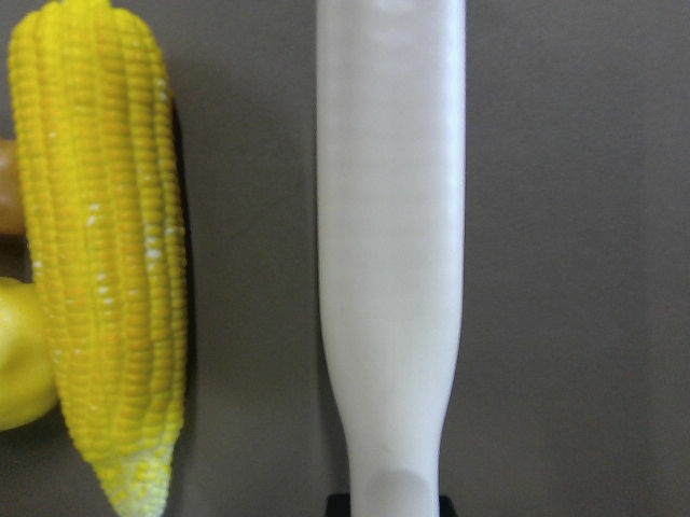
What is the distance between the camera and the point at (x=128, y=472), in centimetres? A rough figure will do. About 18 centimetres.
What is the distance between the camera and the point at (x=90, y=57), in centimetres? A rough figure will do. About 16 centimetres.
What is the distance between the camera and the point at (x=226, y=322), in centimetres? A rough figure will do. About 21 centimetres.
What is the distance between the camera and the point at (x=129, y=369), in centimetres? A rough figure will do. About 17 centimetres.
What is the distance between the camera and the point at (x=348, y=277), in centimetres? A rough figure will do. About 11 centimetres.
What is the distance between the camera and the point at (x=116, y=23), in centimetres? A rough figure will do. About 16 centimetres.
